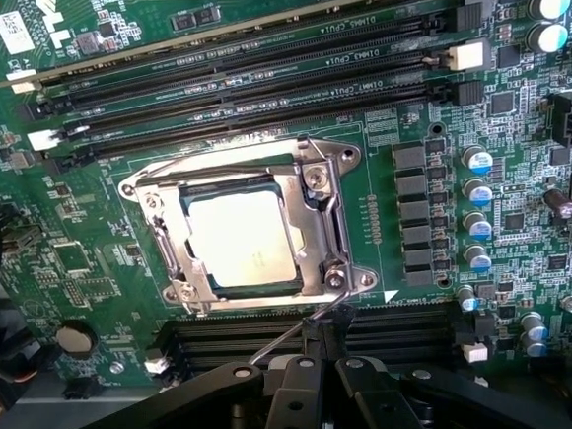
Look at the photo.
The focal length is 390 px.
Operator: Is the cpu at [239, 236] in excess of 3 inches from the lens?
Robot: Yes.
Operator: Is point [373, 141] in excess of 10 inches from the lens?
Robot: No.
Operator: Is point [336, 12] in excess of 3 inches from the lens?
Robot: Yes.
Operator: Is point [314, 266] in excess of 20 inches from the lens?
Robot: No.
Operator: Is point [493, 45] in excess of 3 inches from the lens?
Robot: Yes.
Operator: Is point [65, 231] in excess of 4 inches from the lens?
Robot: Yes.
